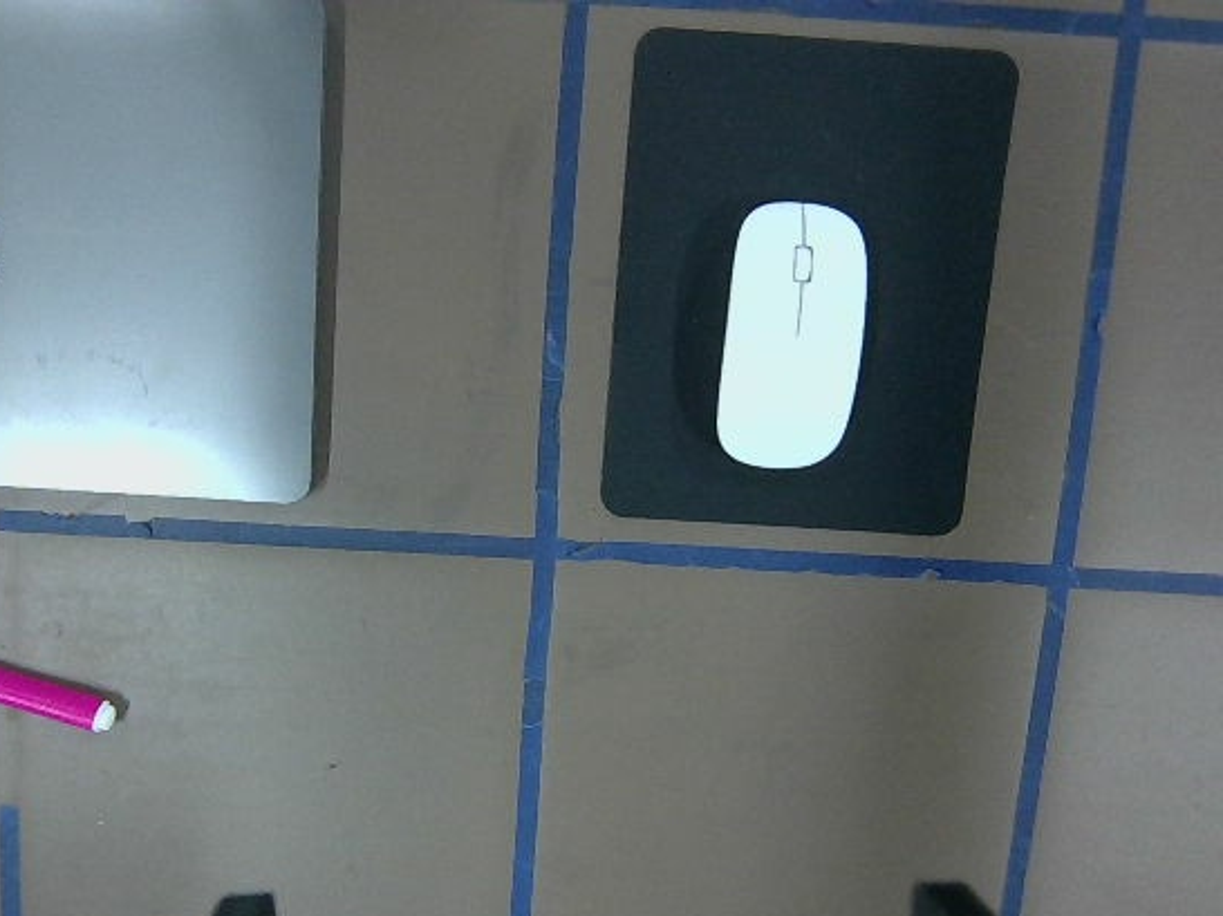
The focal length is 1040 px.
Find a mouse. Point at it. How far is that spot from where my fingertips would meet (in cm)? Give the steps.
Where the fingertips would meet: at (587, 912), depth: about 16.0 cm
Mouse: at (791, 348), depth: about 44.0 cm
Forward = object depth - fingertip depth = 44.0 - 16.0 = 28.0 cm
Right of the fingertips: about 10.7 cm
Down from the fingertips: about -13.8 cm
Distance = sqrt(forward^2 + right^2 + down^2) = sqrt(28.0^2 + 10.7^2 + (-13.8)^2) = 33.0 cm
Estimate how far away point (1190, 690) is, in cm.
48.9
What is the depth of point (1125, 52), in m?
0.442
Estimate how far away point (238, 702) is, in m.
0.487
